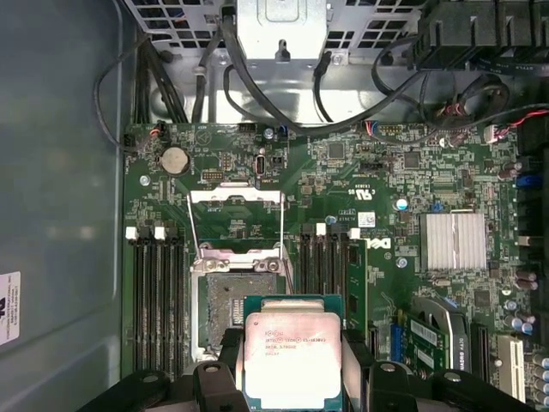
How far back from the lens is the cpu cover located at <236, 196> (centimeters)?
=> Maybe 25.8 cm.
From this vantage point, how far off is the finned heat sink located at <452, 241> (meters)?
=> Estimated at 0.248 m.
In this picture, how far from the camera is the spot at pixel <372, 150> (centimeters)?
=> 26.2 cm, roughly.
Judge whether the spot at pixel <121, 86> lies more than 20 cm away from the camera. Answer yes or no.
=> Yes
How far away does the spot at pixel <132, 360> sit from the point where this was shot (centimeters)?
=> Around 25.0 cm.
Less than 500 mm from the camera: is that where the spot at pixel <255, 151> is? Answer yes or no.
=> Yes
